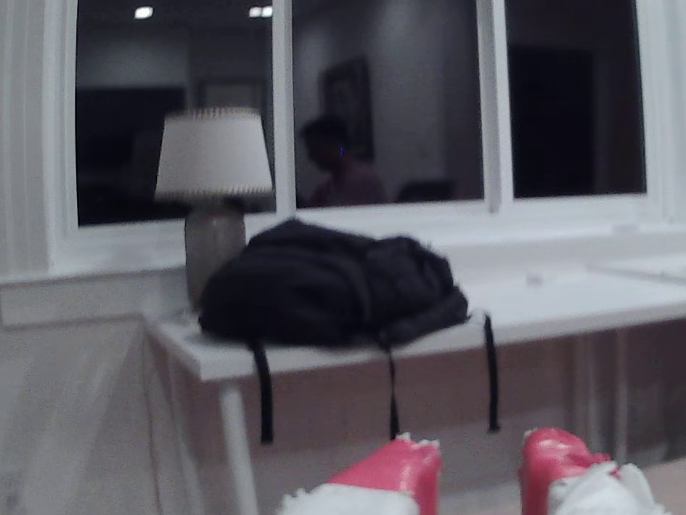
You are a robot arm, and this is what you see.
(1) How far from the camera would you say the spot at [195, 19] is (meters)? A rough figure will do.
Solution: 1.6 meters.
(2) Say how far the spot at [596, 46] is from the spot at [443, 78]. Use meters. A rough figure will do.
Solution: 0.4 meters.
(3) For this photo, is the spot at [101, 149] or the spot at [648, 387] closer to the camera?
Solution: The spot at [101, 149].
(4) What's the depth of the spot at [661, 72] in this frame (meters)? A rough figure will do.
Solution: 1.9 meters.
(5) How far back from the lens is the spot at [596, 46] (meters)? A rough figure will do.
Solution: 1.9 meters.
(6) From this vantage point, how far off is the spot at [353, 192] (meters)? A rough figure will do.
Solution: 1.7 meters.
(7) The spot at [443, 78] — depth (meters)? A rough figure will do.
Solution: 1.8 meters.
